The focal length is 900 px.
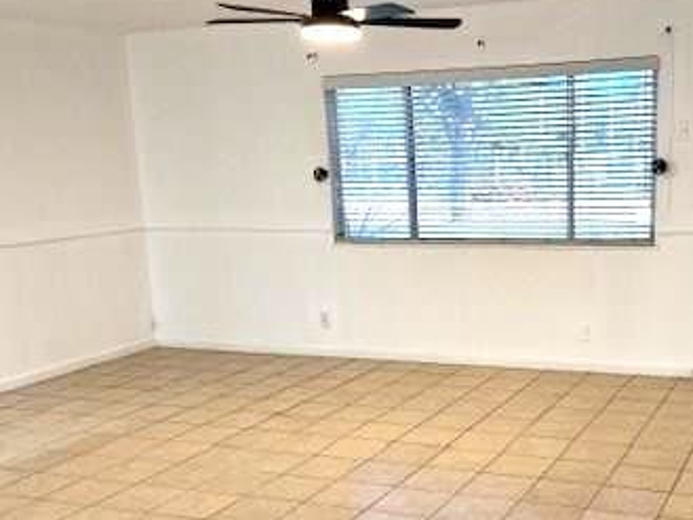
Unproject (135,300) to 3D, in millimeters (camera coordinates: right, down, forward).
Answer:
(-1570, 320, 7093)

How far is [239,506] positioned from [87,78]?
3.93 metres

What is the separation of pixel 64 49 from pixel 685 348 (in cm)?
454

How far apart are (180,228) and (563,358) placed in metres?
3.09

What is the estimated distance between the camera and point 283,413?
16.7 feet

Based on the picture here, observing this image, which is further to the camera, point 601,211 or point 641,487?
point 601,211

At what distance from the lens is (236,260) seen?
6846 millimetres

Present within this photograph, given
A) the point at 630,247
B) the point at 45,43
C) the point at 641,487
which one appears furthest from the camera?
the point at 45,43

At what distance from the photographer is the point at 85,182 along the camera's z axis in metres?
6.68

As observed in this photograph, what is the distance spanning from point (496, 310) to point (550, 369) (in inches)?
21.0

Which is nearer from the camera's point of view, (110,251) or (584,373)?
(584,373)

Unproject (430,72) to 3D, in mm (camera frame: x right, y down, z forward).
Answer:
(550, -1189, 5886)

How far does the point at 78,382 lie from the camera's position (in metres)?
6.17

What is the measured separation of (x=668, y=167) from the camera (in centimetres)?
524

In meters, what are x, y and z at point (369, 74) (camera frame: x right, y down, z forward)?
(0.17, -1.21, 6.11)

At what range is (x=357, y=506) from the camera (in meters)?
3.63

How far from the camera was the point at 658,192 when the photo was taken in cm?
529

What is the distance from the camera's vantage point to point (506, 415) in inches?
188

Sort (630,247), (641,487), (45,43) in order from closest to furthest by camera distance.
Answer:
(641,487), (630,247), (45,43)

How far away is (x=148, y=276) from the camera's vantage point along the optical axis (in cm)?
719

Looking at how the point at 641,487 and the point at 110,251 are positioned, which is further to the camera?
the point at 110,251

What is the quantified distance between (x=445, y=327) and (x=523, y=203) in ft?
3.29

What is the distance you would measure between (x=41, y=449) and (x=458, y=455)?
213cm
